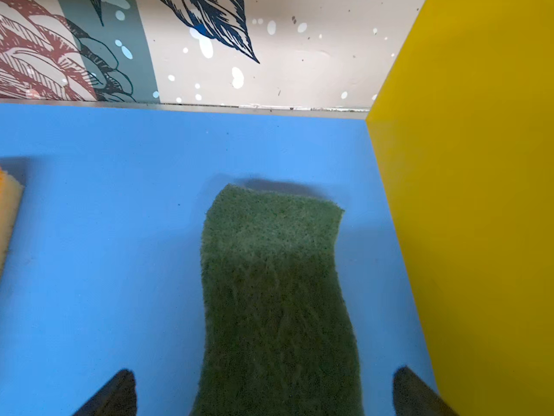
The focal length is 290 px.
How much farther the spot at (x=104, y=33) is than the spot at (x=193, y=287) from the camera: 0.204 metres.
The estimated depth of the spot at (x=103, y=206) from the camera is 0.162 metres.
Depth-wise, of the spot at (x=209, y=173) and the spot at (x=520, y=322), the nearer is the spot at (x=520, y=322).
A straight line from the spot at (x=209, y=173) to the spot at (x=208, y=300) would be 0.084 metres long.
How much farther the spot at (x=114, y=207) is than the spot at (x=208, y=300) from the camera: 0.040 metres.
